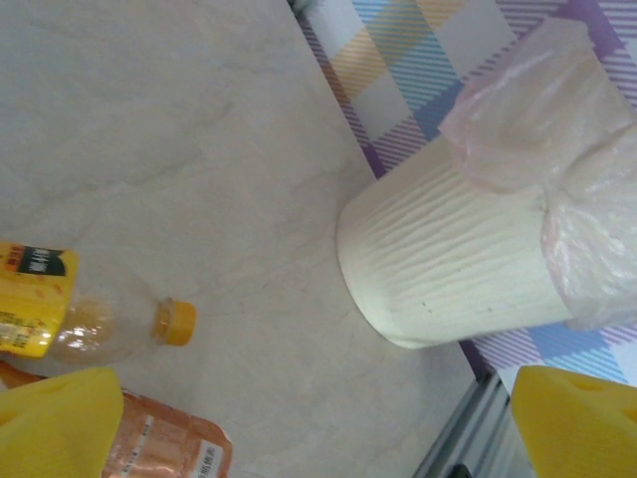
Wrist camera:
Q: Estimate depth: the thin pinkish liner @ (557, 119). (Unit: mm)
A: ~291 millimetres.
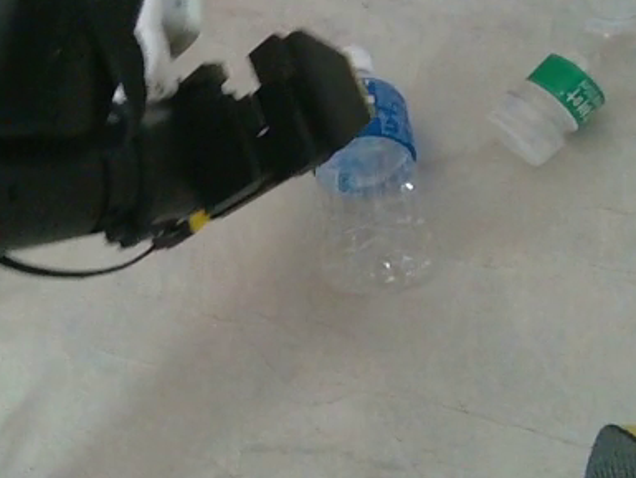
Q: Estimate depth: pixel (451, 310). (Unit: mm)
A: ~373 millimetres.
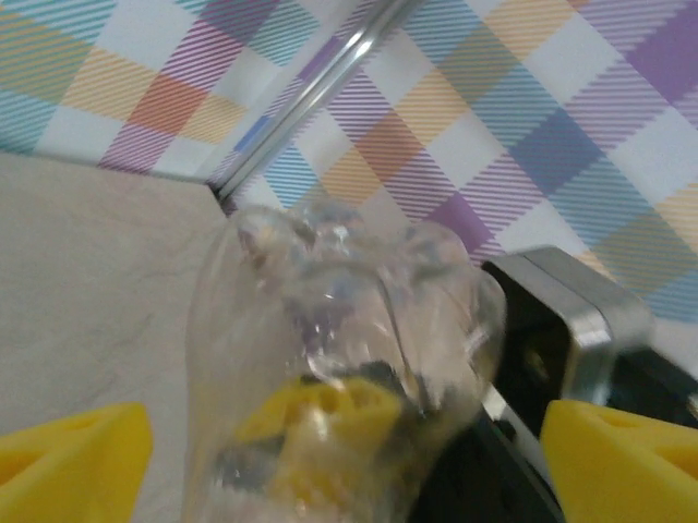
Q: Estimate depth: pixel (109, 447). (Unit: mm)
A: ~78 millimetres.
